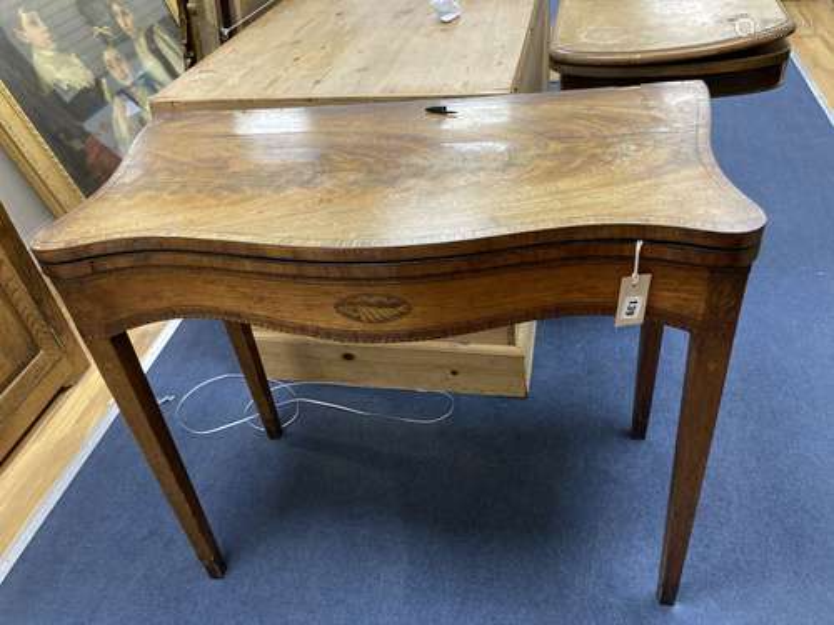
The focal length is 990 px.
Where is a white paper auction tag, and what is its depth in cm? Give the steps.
Pixel: (633, 299)
Edges: (622, 325), (641, 274)
Apparent size = √((641 - 622)² + (325 - 274)²) = 54 px
Real size ≈ 6.4 cm
Depth = focal length · real size / apparent size = 990 · 6.4 / 54 = 117.3 cm
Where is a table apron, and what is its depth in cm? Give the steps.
Pixel: (386, 299)
Edges: (65, 299), (746, 274)
Apparent size = √((746 - 65)² + (299 - 274)²) = 681 px
Real size ≈ 82.3 cm
Depth = focal length · real size / apparent size = 990 · 82.3 / 681 = 119.6 cm
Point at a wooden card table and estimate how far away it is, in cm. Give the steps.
Pixel: (409, 267)
Edges: (39, 252), (759, 232)
Apparent size = √((759 - 39)² + (252 - 232)²) = 720 px
Real size ≈ 88.6 cm
Depth = focal length · real size / apparent size = 990 · 88.6 / 720 = 121.8 cm
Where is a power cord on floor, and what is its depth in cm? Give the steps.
Pixel: (297, 407)
Edges: (160, 400), (454, 407)
Apparent size = √((454 - 160)² + (407 - 400)²) = 294 px
Real size ≈ 59.3 cm
Depth = focal length · real size / apparent size = 990 · 59.3 / 294 = 199.7 cm
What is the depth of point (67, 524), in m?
1.819
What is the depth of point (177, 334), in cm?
232.9
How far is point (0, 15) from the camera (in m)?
2.311
